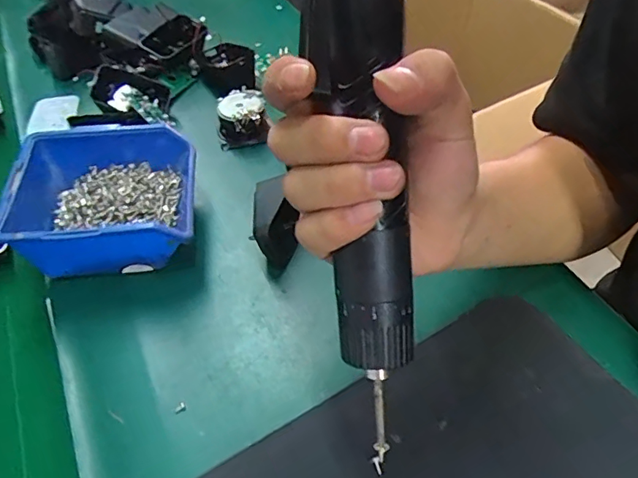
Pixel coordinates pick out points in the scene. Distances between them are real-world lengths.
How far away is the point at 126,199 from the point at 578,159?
32.6cm

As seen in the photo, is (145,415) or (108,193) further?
(108,193)

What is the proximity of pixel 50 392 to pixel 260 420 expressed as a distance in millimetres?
214

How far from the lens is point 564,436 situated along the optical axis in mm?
281

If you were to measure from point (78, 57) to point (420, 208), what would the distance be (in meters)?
0.496

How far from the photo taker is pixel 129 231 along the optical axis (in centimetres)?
31.1

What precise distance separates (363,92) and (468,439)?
0.205 m

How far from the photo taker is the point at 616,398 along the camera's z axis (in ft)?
0.960

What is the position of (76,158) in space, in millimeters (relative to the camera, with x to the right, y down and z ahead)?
(-191, -63, 383)

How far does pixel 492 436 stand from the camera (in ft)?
0.926

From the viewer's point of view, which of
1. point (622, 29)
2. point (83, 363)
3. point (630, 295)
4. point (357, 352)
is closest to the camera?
point (357, 352)

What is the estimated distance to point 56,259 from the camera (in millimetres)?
327

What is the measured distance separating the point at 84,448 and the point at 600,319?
0.335 metres

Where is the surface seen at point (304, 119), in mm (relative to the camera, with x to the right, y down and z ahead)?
(-6, -48, 194)

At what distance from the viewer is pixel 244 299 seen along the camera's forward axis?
0.348 metres

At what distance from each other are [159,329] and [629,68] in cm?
33.3

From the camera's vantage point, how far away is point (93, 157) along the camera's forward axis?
386mm

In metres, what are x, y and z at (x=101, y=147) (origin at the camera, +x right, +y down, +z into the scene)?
(-0.171, -0.072, 0.382)

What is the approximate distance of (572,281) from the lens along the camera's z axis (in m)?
0.350

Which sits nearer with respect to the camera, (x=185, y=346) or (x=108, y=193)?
(x=185, y=346)

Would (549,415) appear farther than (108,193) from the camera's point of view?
No

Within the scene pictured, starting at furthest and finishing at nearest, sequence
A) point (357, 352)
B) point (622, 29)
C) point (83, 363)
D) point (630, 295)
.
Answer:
point (630, 295), point (83, 363), point (622, 29), point (357, 352)

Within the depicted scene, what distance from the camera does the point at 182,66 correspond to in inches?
20.36
